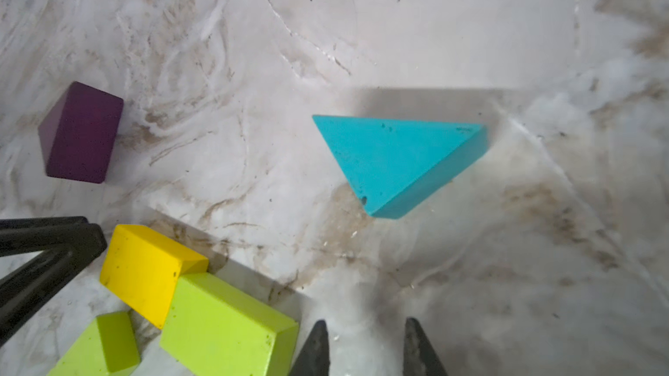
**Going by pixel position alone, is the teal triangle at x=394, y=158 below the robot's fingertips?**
No.

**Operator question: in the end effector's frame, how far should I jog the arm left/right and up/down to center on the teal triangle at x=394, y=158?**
8 mm to the right; 52 mm up.

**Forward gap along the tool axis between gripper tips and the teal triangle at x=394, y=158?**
17 mm.

